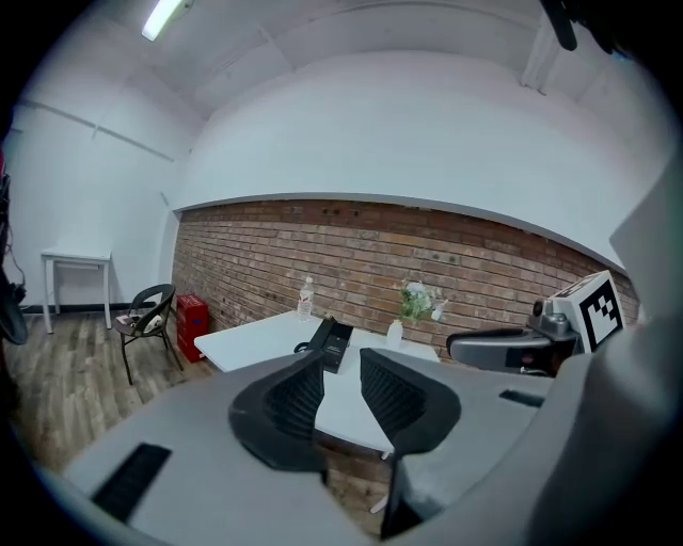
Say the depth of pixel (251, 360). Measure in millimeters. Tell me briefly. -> Seen from the camera, pixel (251, 360) lies at a depth of 402 mm.
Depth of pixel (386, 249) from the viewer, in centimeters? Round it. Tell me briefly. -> Pixel (386, 249) has a depth from the camera of 82 cm.
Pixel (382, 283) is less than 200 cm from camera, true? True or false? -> true
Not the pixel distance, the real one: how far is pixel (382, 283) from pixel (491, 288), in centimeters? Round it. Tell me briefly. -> The segment joining pixel (382, 283) and pixel (491, 288) has a length of 58 cm.
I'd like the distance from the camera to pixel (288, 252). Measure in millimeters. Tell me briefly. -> Along the camera's viewing axis, pixel (288, 252) is 1011 mm out.
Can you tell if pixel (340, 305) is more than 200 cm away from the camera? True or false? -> false
